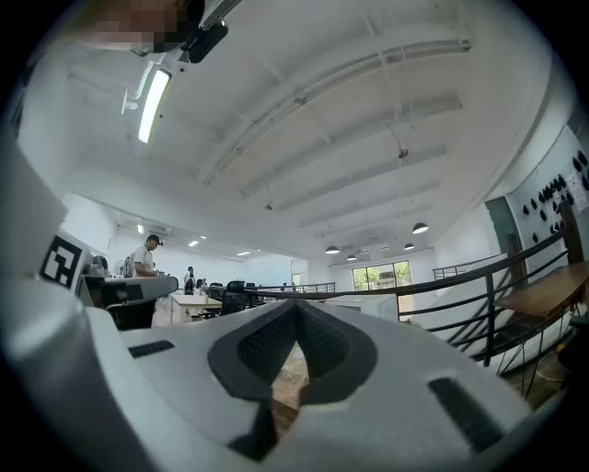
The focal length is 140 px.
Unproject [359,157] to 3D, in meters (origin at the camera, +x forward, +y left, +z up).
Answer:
(2.776, -1.470, 1.714)

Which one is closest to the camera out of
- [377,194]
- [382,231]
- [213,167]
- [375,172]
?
[213,167]

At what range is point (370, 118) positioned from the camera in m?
1.855

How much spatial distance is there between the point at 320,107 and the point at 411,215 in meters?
5.198

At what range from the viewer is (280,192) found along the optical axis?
399.3 cm

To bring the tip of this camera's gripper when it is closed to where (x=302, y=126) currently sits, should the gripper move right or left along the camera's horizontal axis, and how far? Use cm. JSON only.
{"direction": "right", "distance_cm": 13.7}

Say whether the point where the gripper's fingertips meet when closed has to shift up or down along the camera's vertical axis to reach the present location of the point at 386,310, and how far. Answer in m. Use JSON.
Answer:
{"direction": "down", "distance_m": 0.389}

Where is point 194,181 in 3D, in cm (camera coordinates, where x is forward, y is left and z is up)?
(307.6, 264.8, 135.1)

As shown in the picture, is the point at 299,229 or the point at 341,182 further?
the point at 299,229

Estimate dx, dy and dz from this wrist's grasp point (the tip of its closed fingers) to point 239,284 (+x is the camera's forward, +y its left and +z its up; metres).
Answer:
(1.893, 0.852, -0.757)

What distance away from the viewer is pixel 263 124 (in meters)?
1.934

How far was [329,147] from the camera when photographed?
96.81 inches

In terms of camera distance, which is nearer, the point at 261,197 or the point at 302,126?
the point at 302,126

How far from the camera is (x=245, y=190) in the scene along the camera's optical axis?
11.998ft

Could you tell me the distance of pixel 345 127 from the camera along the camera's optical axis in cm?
210.3

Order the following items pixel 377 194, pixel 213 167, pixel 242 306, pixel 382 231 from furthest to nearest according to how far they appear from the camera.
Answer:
pixel 382 231, pixel 377 194, pixel 213 167, pixel 242 306

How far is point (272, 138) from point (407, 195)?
14.583ft

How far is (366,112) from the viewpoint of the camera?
1749 mm

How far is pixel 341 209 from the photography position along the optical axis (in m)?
4.998

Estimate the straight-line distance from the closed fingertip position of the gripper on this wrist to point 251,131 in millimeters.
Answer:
2497

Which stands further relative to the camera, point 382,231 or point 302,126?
point 382,231

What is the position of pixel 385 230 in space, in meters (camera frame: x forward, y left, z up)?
(6.046, -4.379, 0.112)

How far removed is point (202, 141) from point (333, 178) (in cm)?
316.9

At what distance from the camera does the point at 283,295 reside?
164.7cm

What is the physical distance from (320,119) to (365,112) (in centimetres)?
79.6

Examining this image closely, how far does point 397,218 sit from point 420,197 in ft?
4.245

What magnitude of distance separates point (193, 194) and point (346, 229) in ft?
19.177
